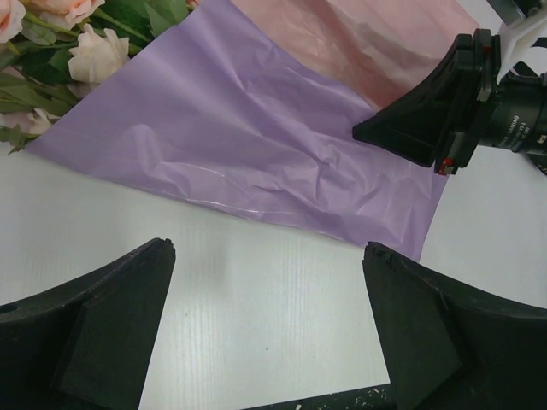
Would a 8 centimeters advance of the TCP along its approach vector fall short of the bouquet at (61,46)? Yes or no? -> Yes.
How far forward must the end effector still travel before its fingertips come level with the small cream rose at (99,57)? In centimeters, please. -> 14.9
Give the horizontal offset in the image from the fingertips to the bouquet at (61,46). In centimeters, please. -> 15.8 left
